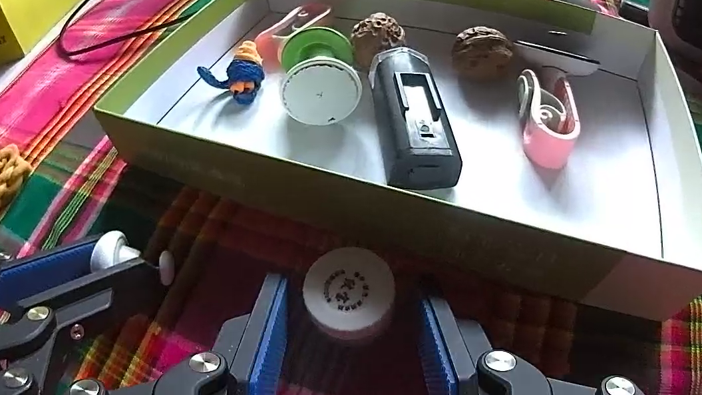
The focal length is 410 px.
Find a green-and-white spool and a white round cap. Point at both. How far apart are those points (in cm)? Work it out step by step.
Green-and-white spool: pixel (321, 81), depth ≈ 16.2 cm
White round cap: pixel (349, 294), depth ≈ 11.2 cm
Offset in the image plane ≈ 7.3 cm
Depth offset = 16.2 - 11.2 = 5.0 cm
Straight-line distance = sqrt(offset in the image plane^2 + depth offset^2) = sqrt(7.3^2 + 5.0^2) = 8.8 cm
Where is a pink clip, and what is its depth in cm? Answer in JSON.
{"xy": [547, 121], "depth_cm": 15.3}
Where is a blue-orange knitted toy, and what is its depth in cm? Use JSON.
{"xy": [241, 78], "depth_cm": 18.9}
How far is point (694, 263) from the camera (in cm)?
9.5
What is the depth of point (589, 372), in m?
0.103
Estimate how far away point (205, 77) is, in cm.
18.8
